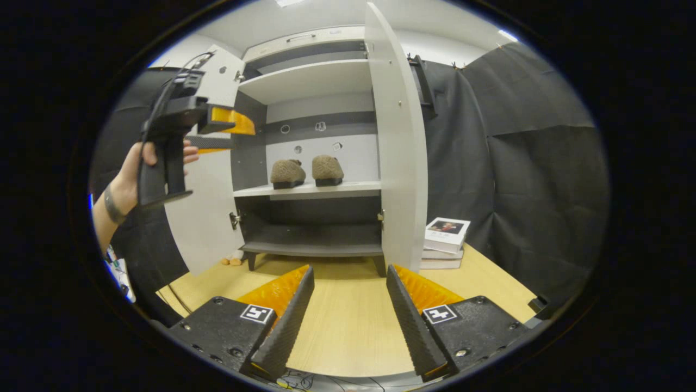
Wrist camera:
Estimate depth: the shoe at x=327, y=172. Roughly is fine.
415 mm
Confirm or deny: the shoe at x=327, y=172 is wider than 29 mm.
yes
